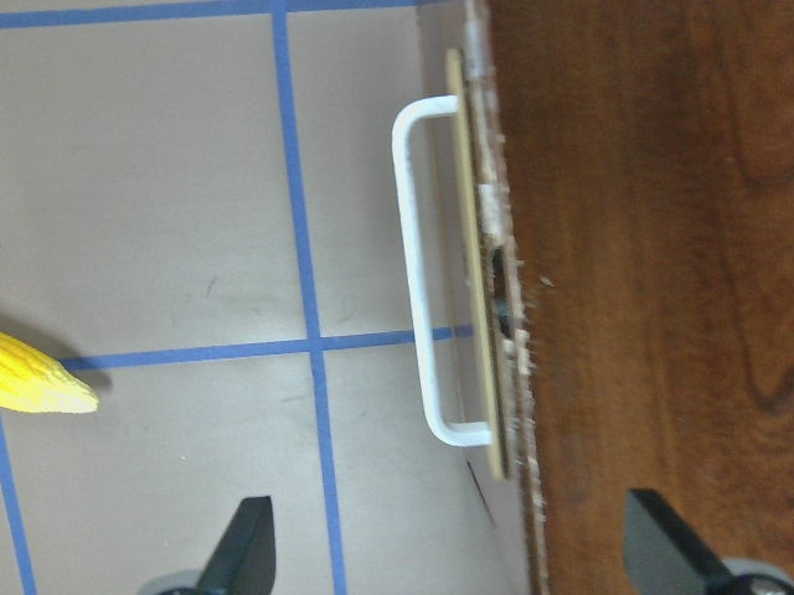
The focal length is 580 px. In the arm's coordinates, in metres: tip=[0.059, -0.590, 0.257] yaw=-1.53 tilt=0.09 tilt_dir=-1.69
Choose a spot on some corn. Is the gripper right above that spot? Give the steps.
Corn: pixel (37, 384)
Spot straight below the gripper: (388, 333)
Offset right in the image ≈ -0.233 m
Offset up in the image ≈ -0.020 m
Image right, in the arm's axes = (cos(yaw), sin(yaw)) = (cos(-1.53), sin(-1.53)) = (0.041, -0.999)
Image up, in the arm's axes = (-sin(yaw), cos(yaw)) = (0.999, 0.041)
Move = offset right × image right + offset up × image up = -0.233 × (0.041, -0.999) + (-0.020) × (0.999, 0.041) = (-0.030, 0.232) m
Goal = tip + move = (0.059, -0.590) + (-0.030, 0.232) = (0.029, -0.358) m
Length of the move = √((-0.030)² + 0.232²) = 0.234 m
Lined up (within 0.02 m)? 0.234 ≥ 0.02, so no
